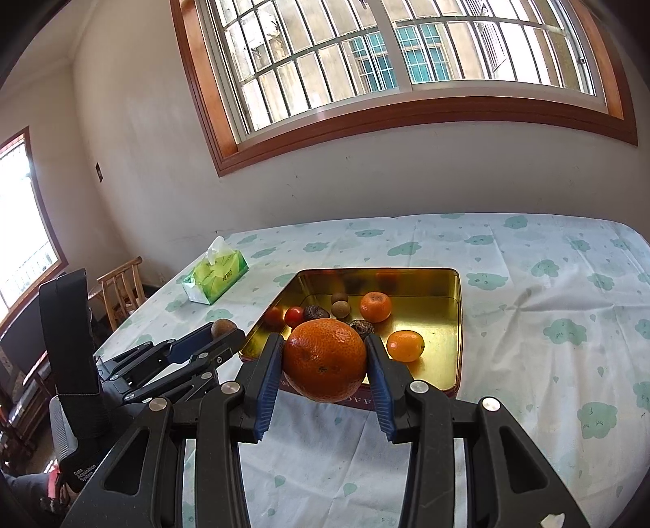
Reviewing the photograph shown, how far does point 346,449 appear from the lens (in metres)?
0.187

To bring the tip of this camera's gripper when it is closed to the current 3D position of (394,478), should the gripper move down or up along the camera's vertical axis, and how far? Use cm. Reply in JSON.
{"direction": "down", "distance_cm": 13.1}

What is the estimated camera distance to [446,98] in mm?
447

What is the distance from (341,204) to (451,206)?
1.118 ft

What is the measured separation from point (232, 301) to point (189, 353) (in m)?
0.291

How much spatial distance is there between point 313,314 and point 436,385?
17.8 cm

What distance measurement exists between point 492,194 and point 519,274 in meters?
0.358

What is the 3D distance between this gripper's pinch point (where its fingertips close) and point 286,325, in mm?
229

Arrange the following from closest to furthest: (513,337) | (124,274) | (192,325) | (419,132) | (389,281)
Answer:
(513,337) → (389,281) → (192,325) → (419,132) → (124,274)

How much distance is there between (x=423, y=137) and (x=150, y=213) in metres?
1.686

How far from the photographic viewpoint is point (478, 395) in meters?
0.187

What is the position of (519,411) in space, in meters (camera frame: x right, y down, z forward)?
(0.181, 0.125, 0.153)

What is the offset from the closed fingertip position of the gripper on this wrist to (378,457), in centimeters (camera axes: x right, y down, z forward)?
(4.6, 12.1, 4.3)

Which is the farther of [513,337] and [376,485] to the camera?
[513,337]

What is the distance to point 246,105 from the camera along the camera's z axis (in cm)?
87.4

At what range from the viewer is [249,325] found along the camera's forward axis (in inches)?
15.31

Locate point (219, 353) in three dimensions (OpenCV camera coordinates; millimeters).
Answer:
(-75, 55, 162)

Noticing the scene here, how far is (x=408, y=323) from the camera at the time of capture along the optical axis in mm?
300

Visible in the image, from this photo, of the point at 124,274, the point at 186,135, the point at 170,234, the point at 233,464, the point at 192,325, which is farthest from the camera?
the point at 170,234

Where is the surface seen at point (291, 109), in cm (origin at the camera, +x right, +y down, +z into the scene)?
(-13.6, -68.5, 85.5)

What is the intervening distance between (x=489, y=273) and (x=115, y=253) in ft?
11.261

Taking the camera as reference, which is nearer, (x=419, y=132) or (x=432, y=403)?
(x=432, y=403)

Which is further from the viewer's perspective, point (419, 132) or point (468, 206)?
point (468, 206)

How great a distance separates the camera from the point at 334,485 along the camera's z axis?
15.8 centimetres

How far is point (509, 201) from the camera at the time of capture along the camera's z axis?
518 mm

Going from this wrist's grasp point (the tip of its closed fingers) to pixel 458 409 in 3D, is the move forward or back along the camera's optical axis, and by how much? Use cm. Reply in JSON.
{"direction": "back", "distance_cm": 6.4}

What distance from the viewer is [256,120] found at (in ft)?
3.018
